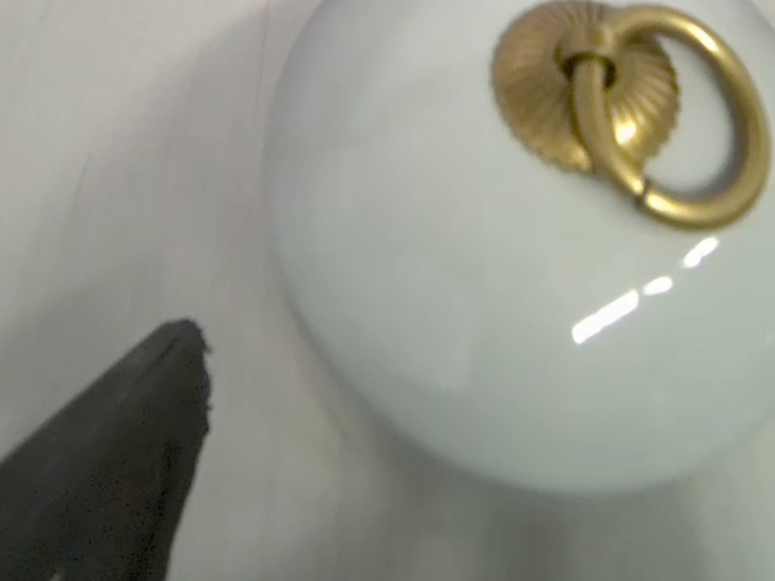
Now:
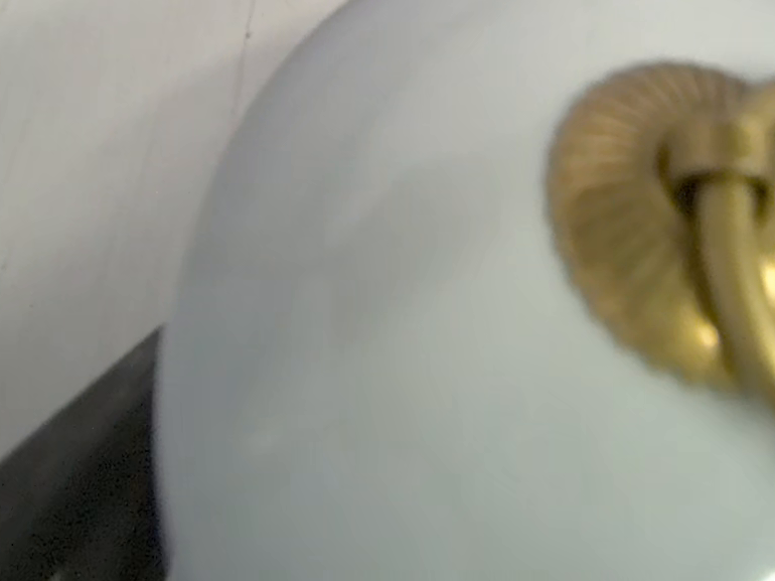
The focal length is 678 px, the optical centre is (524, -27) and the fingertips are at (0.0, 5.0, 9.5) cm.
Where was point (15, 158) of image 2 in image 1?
[86, 88]
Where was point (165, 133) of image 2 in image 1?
[206, 70]
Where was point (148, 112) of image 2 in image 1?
[191, 53]
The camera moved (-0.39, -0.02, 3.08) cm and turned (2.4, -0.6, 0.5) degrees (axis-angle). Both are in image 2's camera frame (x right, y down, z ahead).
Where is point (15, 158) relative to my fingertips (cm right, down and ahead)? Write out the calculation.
Match in image 1: (86, 88)
Lens distortion: small
Without the rotation = (86, 88) rotated by (-2.4, 0.6, -0.5) degrees = (94, 120)
Disparity in x = 94 - 15 = 79 px
Pixels from centre = 94 - 524 = -430 px
Depth = (focal length * move right - pixels from centre * move ahead) / disparity = (678 * (-0.39) - (-430) * 3.08) / 79 = (-264.42 - (-1324.4)) / 79 = 1059.98 / 79 = 13.4 cm
Right of the camera ≈ -10.1 cm
Down from the camera ≈ 3.4 cm
From the fingertips = (right, down, depth) - fingertips = (-10.1, 3.4, 13.4) - (0.0, 5.0, 9.5) = (-10.1, -1.6, 3.9) cm
If I closed now, would that point be between the fingertips? no
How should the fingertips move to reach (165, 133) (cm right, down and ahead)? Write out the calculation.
Match in image 1: (206, 70)
Lens distortion: small
Without the rotation = (206, 70) rotated by (-2.4, 0.6, -0.5) degrees = (213, 101)
Disparity in x = 213 - 165 = 48 px
Pixels from centre = 213 - 524 = -311 px
Depth = (focal length * move right - pixels from centre * move ahead) / disparity = (678 * (-0.39) - (-311) * 3.08) / 48 = (-264.42 - (-957.88)) / 48 = 693.46 / 48 = 14.4 cm
Right of the camera ≈ -7.6 cm
Down from the camera ≈ 3.2 cm
From the fingertips = (right, down, depth) - fingertips = (-7.6, 3.2, 14.4) - (0.0, 5.0, 9.5) = (-7.6, -1.8, 4.9) cm
If I closed now, would that point be between the fingertips? no
